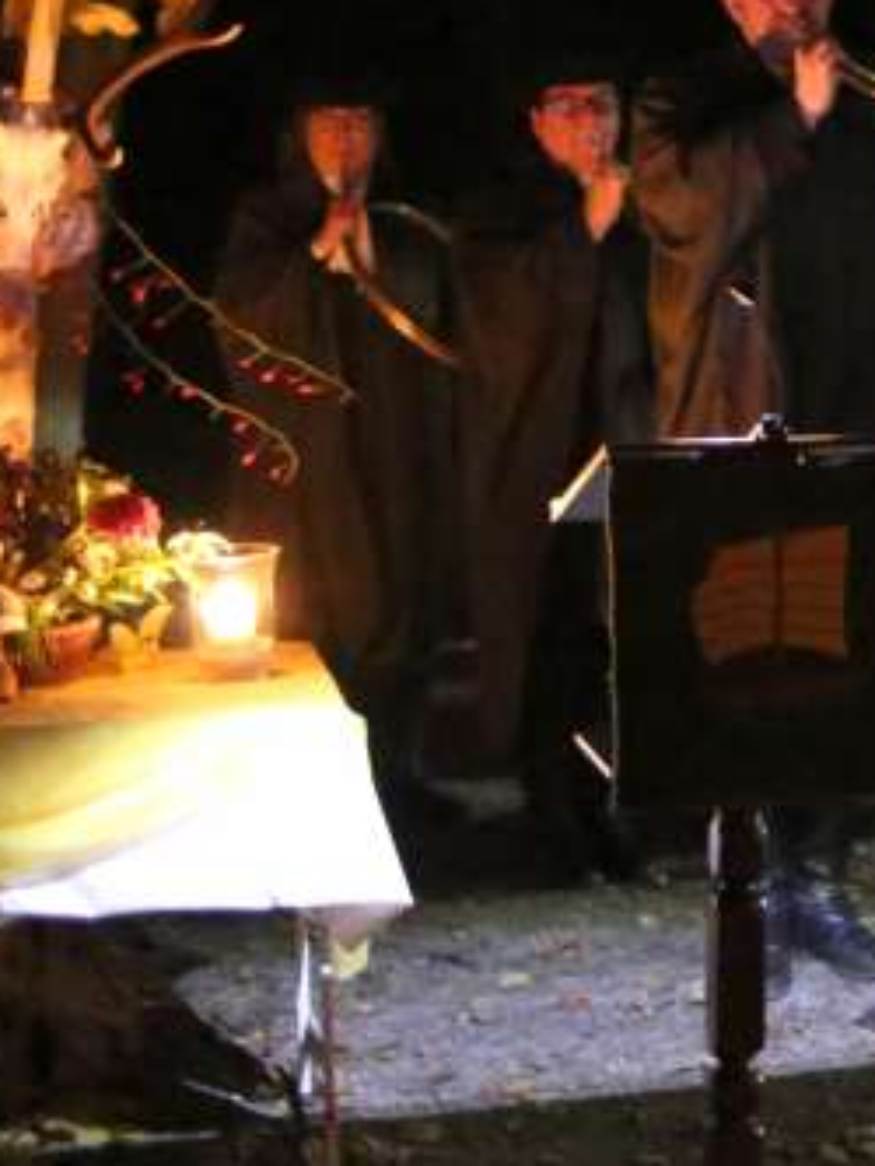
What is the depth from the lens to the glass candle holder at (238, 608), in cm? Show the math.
Opposite edges: (232, 542), (232, 674)
True size across the line of sight ≈ 28.8 cm
Apparent size = 674 - 542 = 132 px
Focal length ≈ 2960 px
Distance = focal length · true size / apparent size = 2960 · 28.8 / 132 = 645.8 cm
